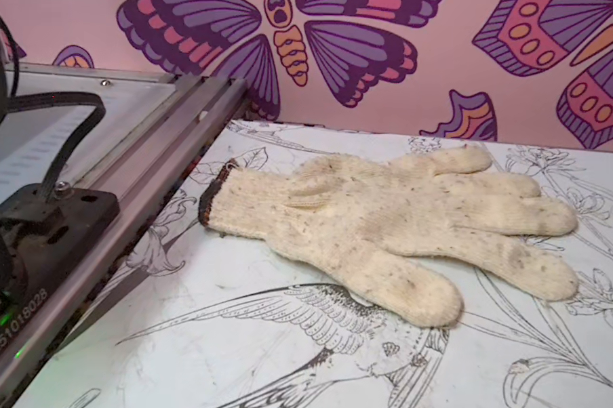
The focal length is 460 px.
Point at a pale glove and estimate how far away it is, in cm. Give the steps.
Position in the image: (352, 215)
Endpoints: (271, 248), (573, 228)
Apparent size = sqrt((573 - 271)^2 + (248 - 228)^2) = 303 px
Actual size ≈ 17.5 cm
Depth = focal length * actual size / apparent size = 460 * 17.5 / 303 = 26.6 cm
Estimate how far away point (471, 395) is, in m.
0.189
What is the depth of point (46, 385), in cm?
19.8
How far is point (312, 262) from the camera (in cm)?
24.4
